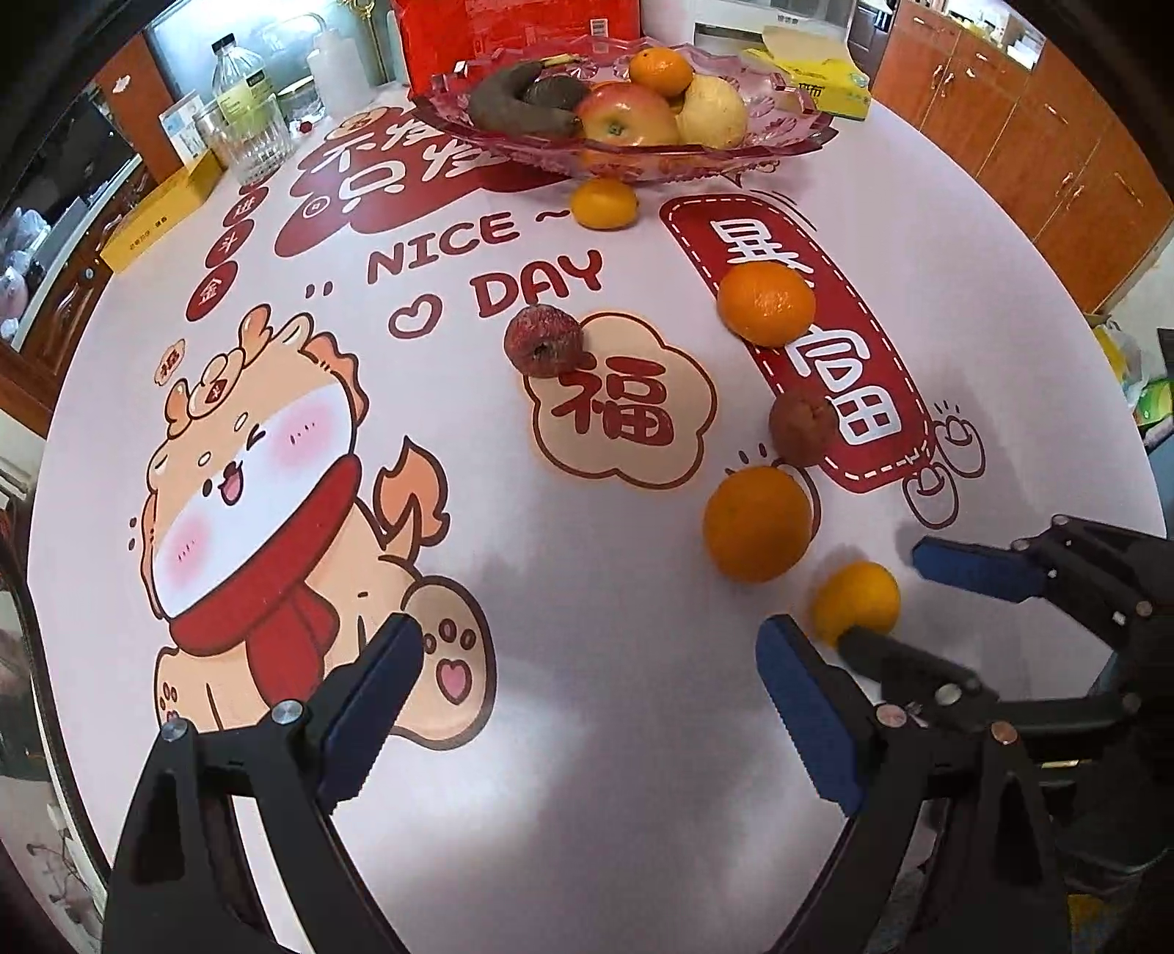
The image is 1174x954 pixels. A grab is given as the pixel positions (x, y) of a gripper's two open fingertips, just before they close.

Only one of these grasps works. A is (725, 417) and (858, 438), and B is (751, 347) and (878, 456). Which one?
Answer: A

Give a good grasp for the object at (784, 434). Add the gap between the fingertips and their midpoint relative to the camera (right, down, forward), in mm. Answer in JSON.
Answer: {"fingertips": [[748, 395], [837, 479]], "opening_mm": 52, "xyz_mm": [87, -25, 172]}

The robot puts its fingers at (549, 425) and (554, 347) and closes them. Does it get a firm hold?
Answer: No

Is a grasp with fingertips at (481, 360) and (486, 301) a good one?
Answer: No

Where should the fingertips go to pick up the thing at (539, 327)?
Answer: [[525, 301], [576, 418]]

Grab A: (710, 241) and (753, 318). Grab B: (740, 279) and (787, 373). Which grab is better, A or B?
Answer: B

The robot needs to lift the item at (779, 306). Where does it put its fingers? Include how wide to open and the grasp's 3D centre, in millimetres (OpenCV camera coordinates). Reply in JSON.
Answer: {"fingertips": [[704, 335], [817, 335]], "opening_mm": 60, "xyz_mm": [83, -75, 187]}

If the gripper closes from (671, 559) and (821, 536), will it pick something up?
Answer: Yes

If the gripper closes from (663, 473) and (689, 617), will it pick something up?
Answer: No

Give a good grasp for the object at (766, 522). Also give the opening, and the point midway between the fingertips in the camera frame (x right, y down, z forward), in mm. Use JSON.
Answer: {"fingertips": [[700, 468], [793, 598]], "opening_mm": 60, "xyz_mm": [60, 13, 158]}

